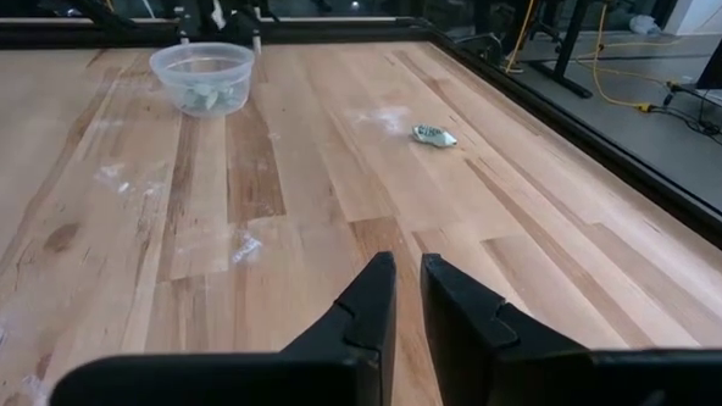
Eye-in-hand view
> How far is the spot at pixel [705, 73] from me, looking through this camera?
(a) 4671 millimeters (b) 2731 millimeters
b
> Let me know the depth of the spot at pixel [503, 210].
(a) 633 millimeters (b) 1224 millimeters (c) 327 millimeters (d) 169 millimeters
c
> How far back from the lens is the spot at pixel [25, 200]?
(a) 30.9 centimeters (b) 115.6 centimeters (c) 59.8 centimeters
a
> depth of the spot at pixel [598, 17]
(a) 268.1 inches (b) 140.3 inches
b
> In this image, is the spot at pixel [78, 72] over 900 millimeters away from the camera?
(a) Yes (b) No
b
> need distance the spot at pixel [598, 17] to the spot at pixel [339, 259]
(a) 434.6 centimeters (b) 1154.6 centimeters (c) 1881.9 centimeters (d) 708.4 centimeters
a
